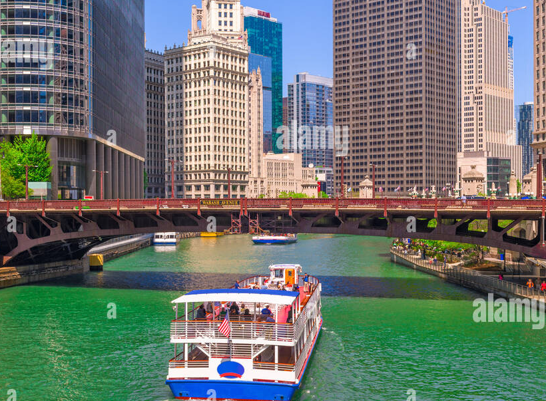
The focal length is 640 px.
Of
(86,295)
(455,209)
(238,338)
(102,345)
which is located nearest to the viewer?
(238,338)

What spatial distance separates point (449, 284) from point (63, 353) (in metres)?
45.2

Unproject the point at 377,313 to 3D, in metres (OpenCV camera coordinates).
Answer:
(9.43, 10.20, 57.47)

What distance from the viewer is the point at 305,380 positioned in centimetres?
3770

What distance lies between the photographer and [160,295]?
2765 inches

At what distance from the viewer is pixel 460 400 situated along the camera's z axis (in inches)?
1334

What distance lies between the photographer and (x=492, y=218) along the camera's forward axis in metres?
62.9

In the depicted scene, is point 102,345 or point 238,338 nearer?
point 238,338

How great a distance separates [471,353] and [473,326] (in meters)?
8.50

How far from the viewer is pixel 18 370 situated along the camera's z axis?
41.1 metres

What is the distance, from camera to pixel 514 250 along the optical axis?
6029cm

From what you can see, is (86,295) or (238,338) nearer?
(238,338)

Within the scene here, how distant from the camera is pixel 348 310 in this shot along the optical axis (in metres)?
59.5

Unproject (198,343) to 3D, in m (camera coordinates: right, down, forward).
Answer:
(-4.00, 7.78, 35.39)

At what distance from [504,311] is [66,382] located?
37.2m

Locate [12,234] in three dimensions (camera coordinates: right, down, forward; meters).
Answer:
(-30.67, 3.94, 77.47)

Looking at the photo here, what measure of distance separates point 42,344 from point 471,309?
119 feet

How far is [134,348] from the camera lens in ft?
151

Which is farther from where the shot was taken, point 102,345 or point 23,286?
point 23,286

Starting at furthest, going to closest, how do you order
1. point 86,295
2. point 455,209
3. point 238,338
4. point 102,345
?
point 86,295
point 455,209
point 102,345
point 238,338

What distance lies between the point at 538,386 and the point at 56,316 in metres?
40.9

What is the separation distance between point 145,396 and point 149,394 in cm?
25

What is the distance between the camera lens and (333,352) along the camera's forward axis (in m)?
44.2
